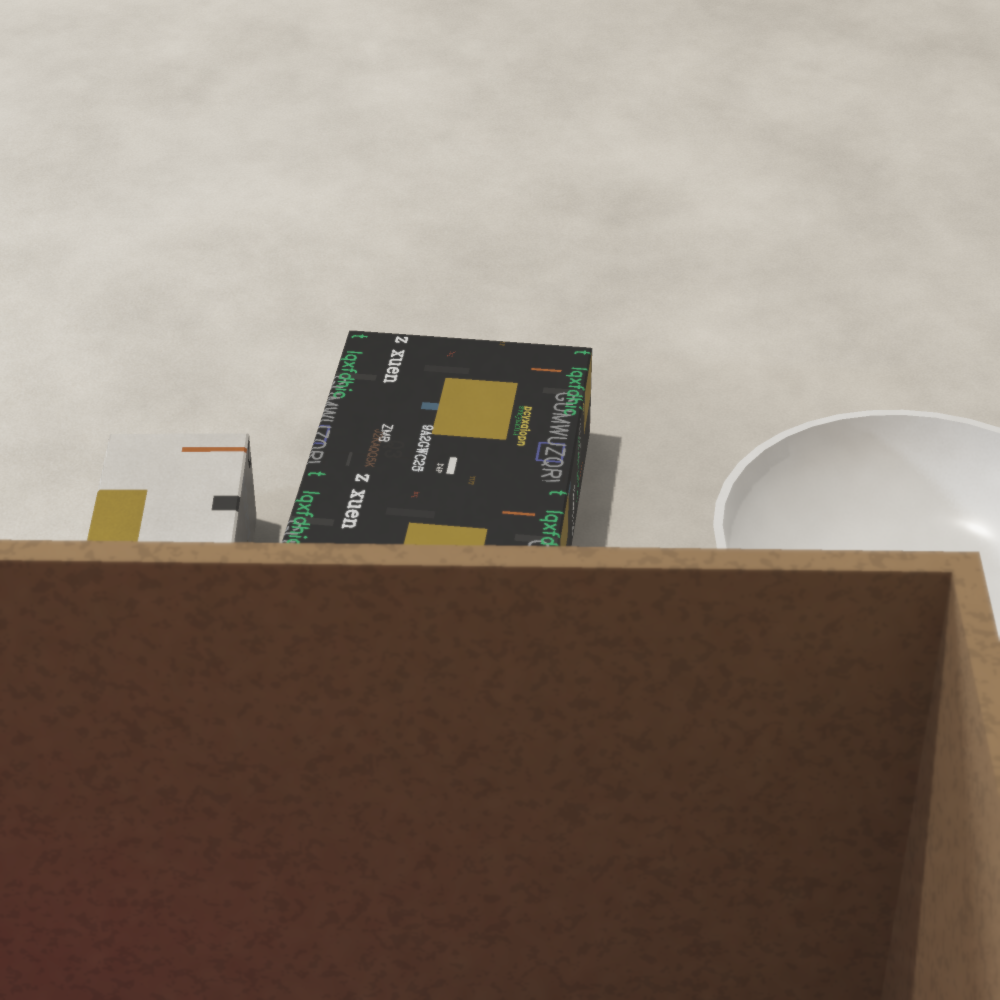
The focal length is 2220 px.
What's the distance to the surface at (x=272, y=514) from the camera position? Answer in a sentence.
The distance from the camera to the surface at (x=272, y=514) is 77.0 centimetres.

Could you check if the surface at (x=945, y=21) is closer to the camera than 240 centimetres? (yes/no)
Yes.

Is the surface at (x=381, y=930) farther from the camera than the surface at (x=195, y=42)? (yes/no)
No.

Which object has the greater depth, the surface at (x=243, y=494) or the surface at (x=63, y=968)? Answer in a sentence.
Of the pair the surface at (x=243, y=494) and the surface at (x=63, y=968), the one farther out is the surface at (x=243, y=494).

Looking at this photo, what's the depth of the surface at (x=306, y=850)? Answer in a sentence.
In this image, the depth of the surface at (x=306, y=850) is roughly 46.1 centimetres.

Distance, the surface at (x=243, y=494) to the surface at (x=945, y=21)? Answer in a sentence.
From the surface at (x=243, y=494) to the surface at (x=945, y=21) it is 49.9 centimetres.

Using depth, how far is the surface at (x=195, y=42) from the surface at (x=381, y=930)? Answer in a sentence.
The direct distance between the surface at (x=195, y=42) and the surface at (x=381, y=930) works out to 65.6 centimetres.

